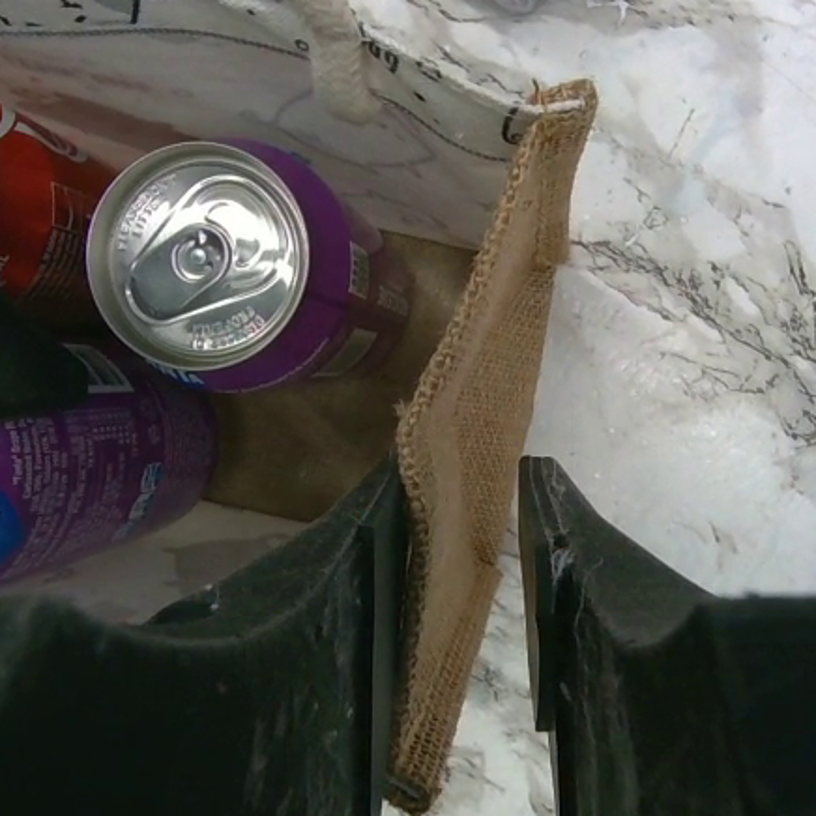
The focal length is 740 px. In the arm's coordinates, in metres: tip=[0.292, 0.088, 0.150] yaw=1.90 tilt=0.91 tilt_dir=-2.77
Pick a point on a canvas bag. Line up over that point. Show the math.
Canvas bag: at (131, 51)
Going straight down, the gripper lands at: (465, 468)
Offset right in the image: about -0.078 m
Offset up in the image: about 0.095 m
Image right, in the arm's axes = (cos(yaw), sin(yaw)) = (cos(1.90), sin(1.90)) = (-0.323, 0.946)
Image up, in the arm's axes = (-sin(yaw), cos(yaw)) = (-0.946, -0.323)
Move = offset right * image right + offset up * image up = -0.078 * (-0.323, 0.946) + 0.095 * (-0.946, -0.323) = (-0.065, -0.104) m
Target = tip + move = (0.292, 0.088) + (-0.065, -0.104) = (0.227, -0.016) m
Distance to move = sqrt((-0.065)^2 + (-0.104)^2) = 0.123 m
Lined up already (within 0.02 m)? 0.123 >= 0.02, so no
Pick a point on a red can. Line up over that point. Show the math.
Red can: at (15, 191)
Going straight down, the gripper lands at: (465, 468)
Offset right in the image: about -0.114 m
Offset up in the image: about 0.066 m
Image right, in the arm's axes = (cos(yaw), sin(yaw)) = (cos(1.90), sin(1.90)) = (-0.323, 0.946)
Image up, in the arm's axes = (-sin(yaw), cos(yaw)) = (-0.946, -0.323)
Move = offset right * image right + offset up * image up = -0.114 * (-0.323, 0.946) + 0.066 * (-0.946, -0.323) = (-0.026, -0.129) m
Target = tip + move = (0.292, 0.088) + (-0.026, -0.129) = (0.266, -0.041) m
Distance to move = sqrt((-0.026)^2 + (-0.129)^2) = 0.132 m
Lined up already (within 0.02 m)? 0.132 >= 0.02, so no
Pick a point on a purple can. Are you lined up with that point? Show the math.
Purple can: at (236, 272)
Going straight down, the gripper lands at: (465, 468)
Offset right in the image: about -0.056 m
Offset up in the image: about 0.044 m
Image right, in the arm's axes = (cos(yaw), sin(yaw)) = (cos(1.90), sin(1.90)) = (-0.323, 0.946)
Image up, in the arm's axes = (-sin(yaw), cos(yaw)) = (-0.946, -0.323)
Move = offset right * image right + offset up * image up = -0.056 * (-0.323, 0.946) + 0.044 * (-0.946, -0.323) = (-0.024, -0.067) m
Target = tip + move = (0.292, 0.088) + (-0.024, -0.067) = (0.268, 0.021) m
Distance to move = sqrt((-0.024)^2 + (-0.067)^2) = 0.071 m
Lined up (within 0.02 m)? 0.071 >= 0.02, so no
